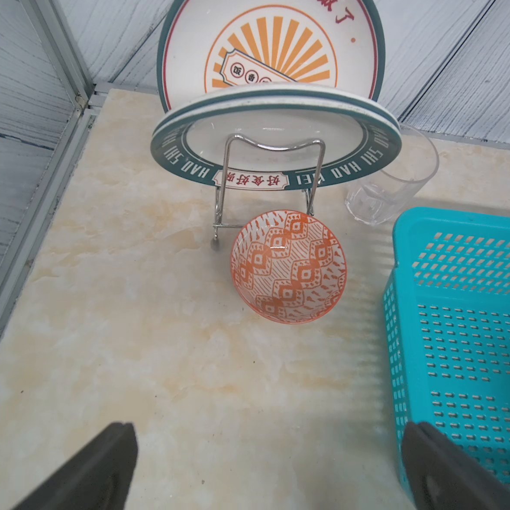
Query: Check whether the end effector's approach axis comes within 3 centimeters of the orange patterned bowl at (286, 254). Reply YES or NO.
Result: NO.
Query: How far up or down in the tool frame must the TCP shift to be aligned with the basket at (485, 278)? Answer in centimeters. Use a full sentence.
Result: The up/down offset of the basket at (485, 278) from the tool axis, in the gripper's frame, is 6.6 centimeters down.
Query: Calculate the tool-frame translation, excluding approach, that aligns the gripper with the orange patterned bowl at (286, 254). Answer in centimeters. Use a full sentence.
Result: The in-plane displacement from the gripper axis to the orange patterned bowl at (286, 254) amounts to 3.0 centimeters to the right and 5.3 centimeters down.
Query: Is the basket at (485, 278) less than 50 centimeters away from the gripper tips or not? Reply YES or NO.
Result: YES.
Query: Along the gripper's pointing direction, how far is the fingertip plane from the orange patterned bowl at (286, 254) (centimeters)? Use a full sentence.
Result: The gripper's remaining advance to be level with the orange patterned bowl at (286, 254) is 23.9 centimeters.
